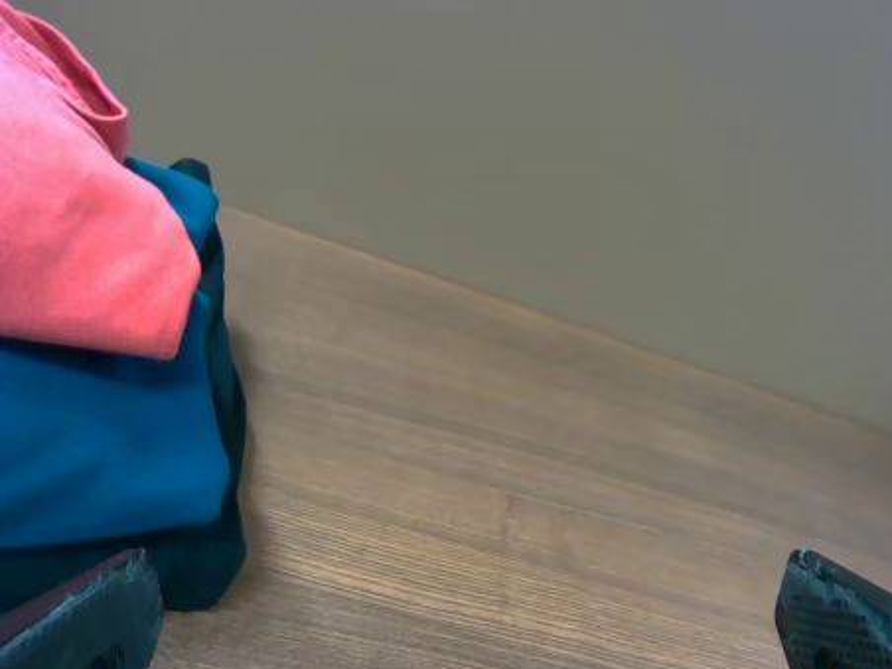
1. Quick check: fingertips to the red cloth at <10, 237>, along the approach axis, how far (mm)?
100
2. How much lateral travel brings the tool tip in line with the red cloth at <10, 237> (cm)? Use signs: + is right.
-12.7
